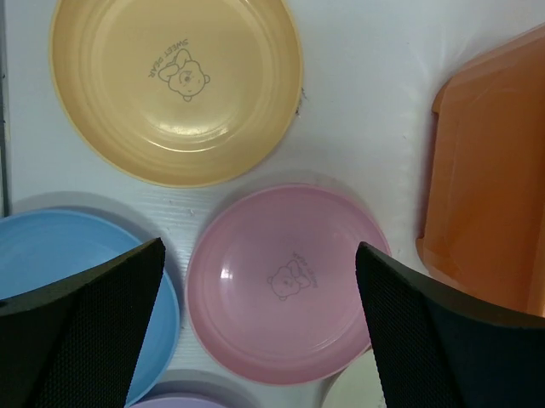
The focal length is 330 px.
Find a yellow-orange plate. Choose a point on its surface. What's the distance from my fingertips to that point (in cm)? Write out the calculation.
Where the fingertips would meet: pixel (257, 245), depth ≈ 14.9 cm
Yellow-orange plate: pixel (174, 85), depth ≈ 29.1 cm
Ahead = object depth - fingertip depth = 29.1 - 14.9 = 14.2 cm
Right of the fingertips ≈ -7.8 cm
Down from the fingertips ≈ -12.4 cm
Straight-line distance = √(ahead² + right² + down²) = √(14.2² + (-7.8)² + (-12.4)²) = 20.4 cm
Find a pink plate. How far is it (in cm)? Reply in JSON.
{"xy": [285, 285], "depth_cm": 33.2}
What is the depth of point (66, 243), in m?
0.300
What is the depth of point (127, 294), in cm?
11.3
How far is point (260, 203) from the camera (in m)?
0.315
